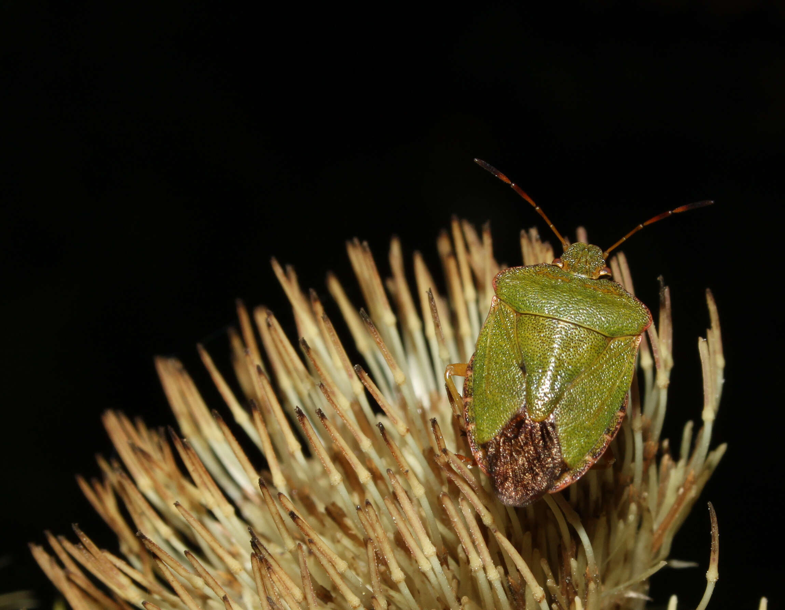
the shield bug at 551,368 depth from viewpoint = 5.2 centimeters
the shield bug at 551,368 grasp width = 0.7 centimeters
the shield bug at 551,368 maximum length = 1.2 centimeters
